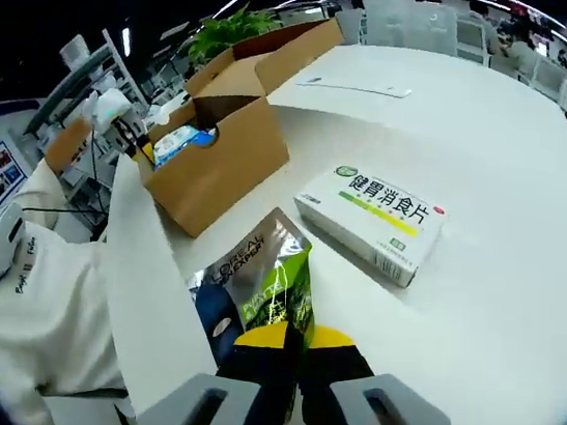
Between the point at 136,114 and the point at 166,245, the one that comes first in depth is the point at 166,245.
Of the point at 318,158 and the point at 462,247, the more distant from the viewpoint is the point at 318,158.
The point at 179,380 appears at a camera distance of 0.13 meters.
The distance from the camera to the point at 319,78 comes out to 0.49 meters.
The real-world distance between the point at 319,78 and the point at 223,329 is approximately 0.58 meters.
